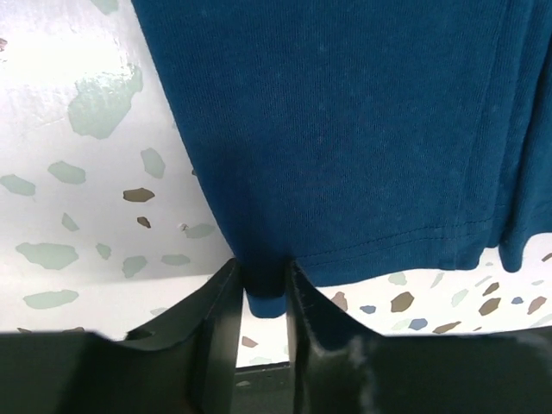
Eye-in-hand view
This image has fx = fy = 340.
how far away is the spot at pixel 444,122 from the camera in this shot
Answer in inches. 4.7 in.
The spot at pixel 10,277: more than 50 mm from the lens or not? Yep.
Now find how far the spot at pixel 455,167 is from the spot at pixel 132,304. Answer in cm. 15.3 cm.
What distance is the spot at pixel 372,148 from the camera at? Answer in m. 0.121 m.
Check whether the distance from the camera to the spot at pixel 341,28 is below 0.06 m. Nope.
